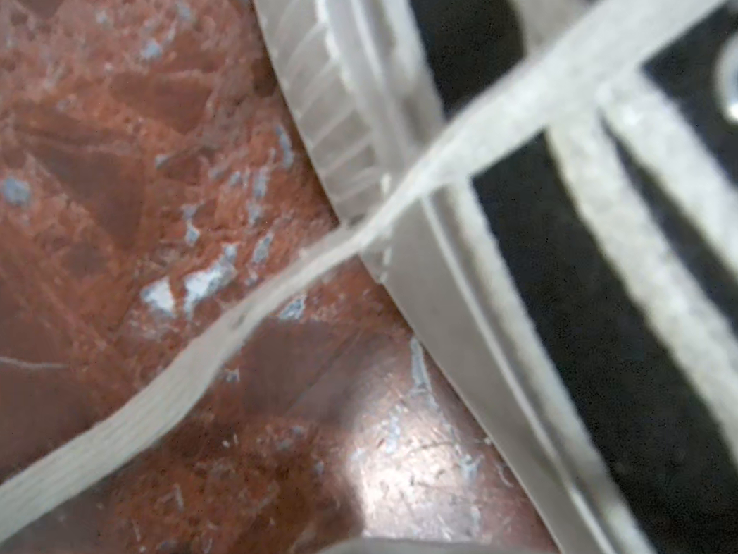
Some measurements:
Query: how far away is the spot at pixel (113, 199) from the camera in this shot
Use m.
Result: Approx. 0.080 m.
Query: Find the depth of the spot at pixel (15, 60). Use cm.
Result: Approx. 7.3 cm.
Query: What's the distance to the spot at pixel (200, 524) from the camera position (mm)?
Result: Approx. 89 mm.
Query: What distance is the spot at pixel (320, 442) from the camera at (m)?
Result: Approx. 0.096 m.
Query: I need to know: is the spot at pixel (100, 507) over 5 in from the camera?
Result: No.
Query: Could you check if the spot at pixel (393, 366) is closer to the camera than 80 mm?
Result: No.
